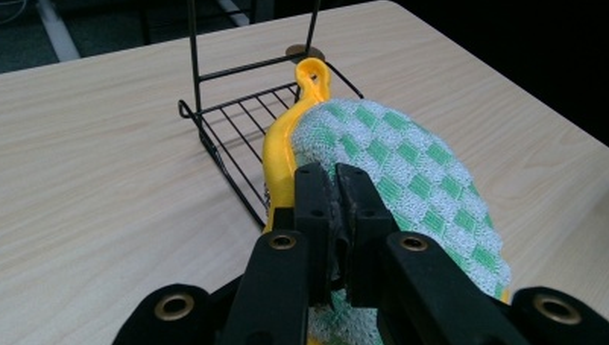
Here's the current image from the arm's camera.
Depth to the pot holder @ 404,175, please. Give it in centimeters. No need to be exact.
14 centimeters
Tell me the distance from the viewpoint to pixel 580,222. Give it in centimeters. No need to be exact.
32 centimeters
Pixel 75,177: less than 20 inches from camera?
yes
